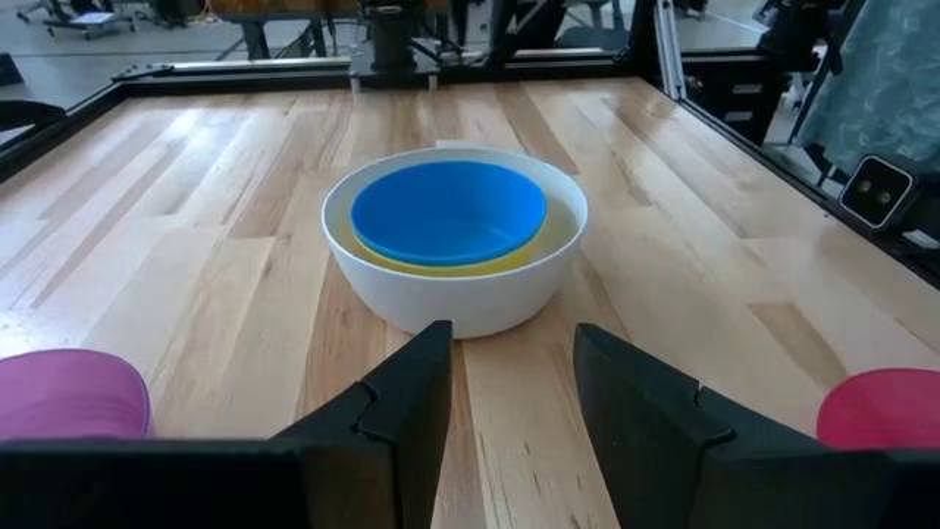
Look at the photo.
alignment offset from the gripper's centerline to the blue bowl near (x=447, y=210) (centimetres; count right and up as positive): [-3.1, -2.6]
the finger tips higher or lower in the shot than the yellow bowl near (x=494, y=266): lower
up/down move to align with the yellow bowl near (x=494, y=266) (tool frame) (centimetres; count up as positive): -3.0
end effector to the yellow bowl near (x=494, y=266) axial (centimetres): 14.3
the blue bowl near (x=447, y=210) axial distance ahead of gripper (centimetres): 25.7
